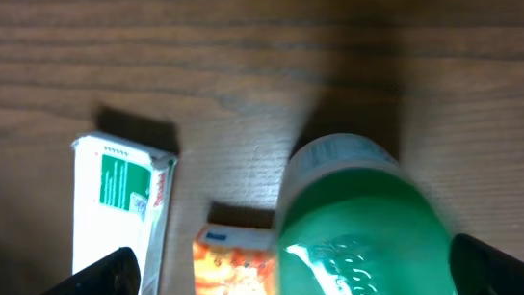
Prompt: To get my fingers lined up with the small orange box at pixel [231, 253], which way and how far do I move sideways in mm? Digits only. Positive means right.
Response: -33

Prompt: how much to nudge the hand left or right for the white Panadol box at pixel [122, 169]
Measure in mm. Digits only. Count right as positive.
Response: -93

